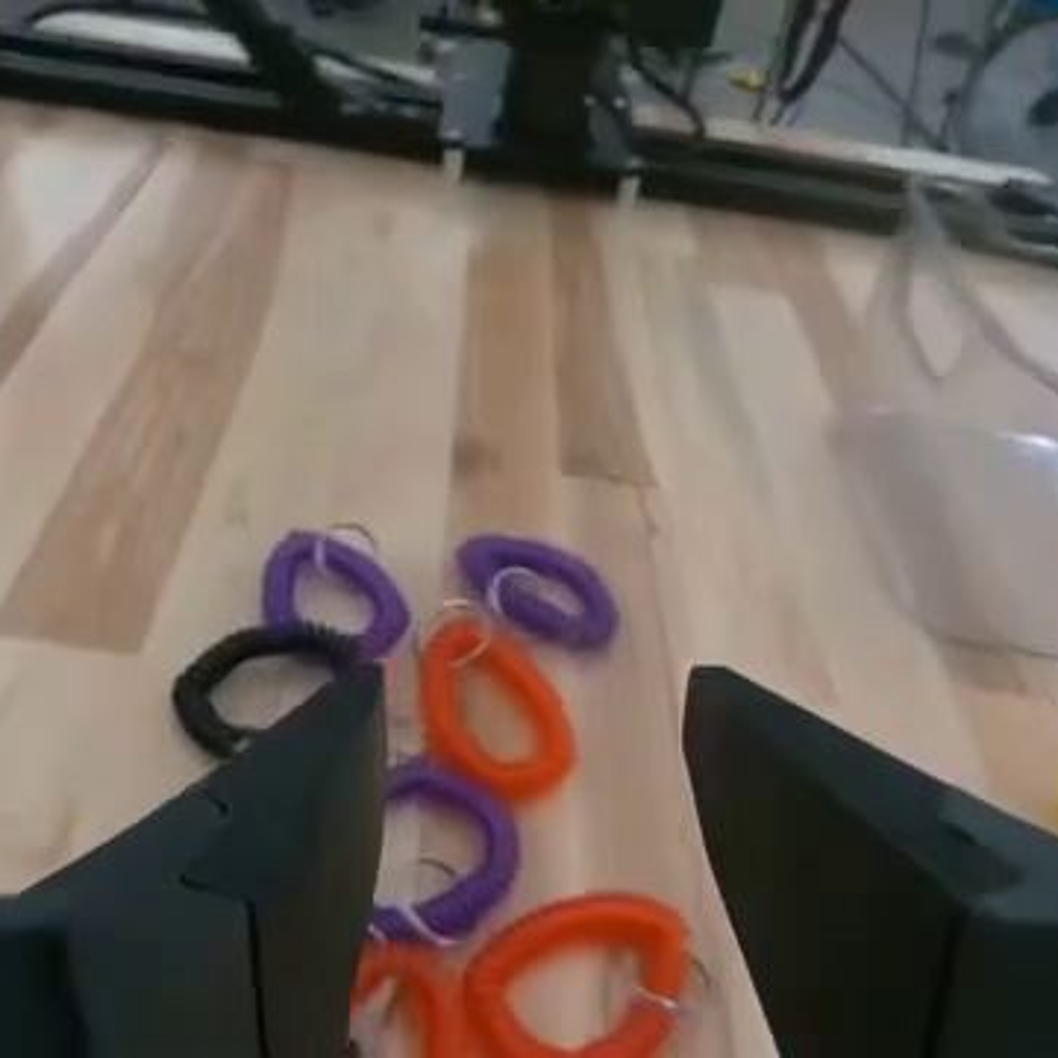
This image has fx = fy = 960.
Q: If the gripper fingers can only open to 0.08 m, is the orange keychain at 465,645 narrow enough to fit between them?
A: yes
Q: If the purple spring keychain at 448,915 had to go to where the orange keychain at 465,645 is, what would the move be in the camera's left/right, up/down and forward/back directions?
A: right: 0.006 m, up: 0.059 m, forward: 0.067 m
